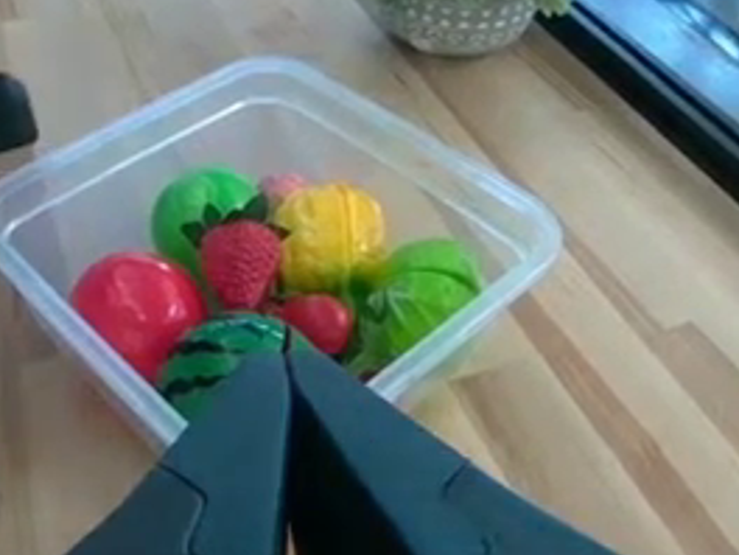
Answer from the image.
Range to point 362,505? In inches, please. Maybe 2.9 inches.
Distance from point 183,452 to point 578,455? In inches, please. roughly 12.0 inches
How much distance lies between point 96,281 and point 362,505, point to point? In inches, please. 11.0 inches
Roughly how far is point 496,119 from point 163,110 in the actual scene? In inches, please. 8.0 inches
